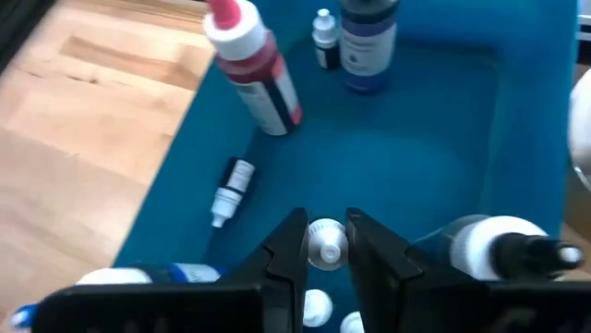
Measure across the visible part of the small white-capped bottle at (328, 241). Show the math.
True size ≈ 1.8 cm
Edge pixels: (328, 218), (328, 270)
Size in the image = 270 - 218 = 52 px
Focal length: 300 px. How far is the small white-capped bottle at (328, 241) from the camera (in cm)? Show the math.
Depth = focal length * true size / size in the image = 300 * 1.8 / 52 = 10.4 cm
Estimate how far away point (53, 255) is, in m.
0.234
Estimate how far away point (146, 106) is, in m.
0.266
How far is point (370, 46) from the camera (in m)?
0.183
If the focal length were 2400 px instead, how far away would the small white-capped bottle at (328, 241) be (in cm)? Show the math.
Depth = focal length * true size / size in the image = 2400 * 1.8 / 52 = 83.1 cm
